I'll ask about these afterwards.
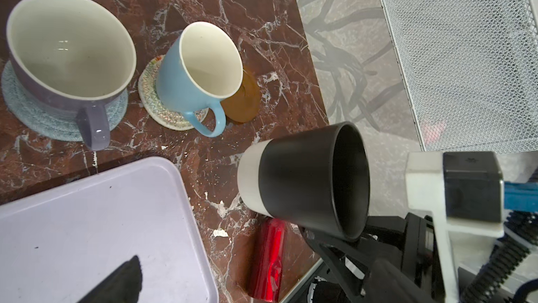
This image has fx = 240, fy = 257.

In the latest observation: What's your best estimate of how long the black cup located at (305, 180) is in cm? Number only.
12.0

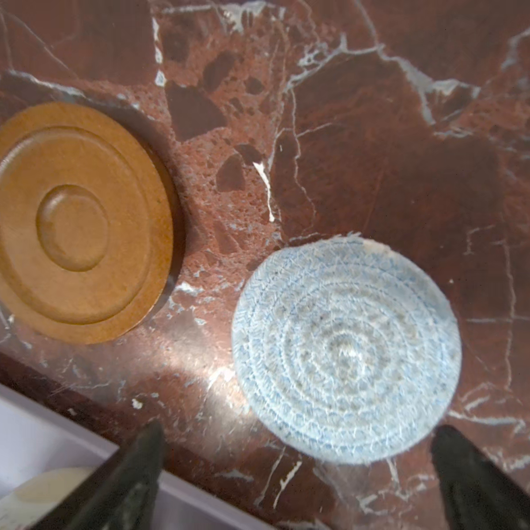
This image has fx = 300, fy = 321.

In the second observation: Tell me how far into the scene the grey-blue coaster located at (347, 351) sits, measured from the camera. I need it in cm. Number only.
14.3

